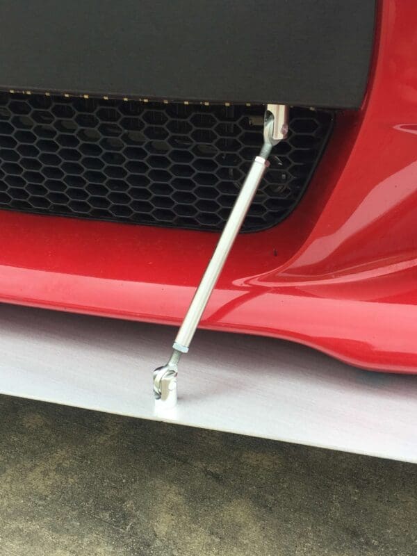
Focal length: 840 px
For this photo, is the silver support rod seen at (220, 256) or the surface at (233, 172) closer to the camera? the silver support rod seen at (220, 256)
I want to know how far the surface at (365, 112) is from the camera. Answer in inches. 26.0 in
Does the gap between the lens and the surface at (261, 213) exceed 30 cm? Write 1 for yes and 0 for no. 1
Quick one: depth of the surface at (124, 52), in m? 0.654 m
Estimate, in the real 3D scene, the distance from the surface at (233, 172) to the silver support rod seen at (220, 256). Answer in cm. 16.1 cm
